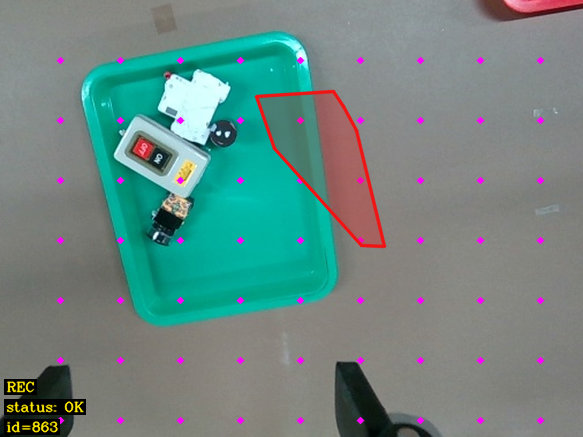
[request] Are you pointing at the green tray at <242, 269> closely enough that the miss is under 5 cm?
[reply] nope
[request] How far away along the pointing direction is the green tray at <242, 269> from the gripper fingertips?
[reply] 42.3 cm from the fingertips.
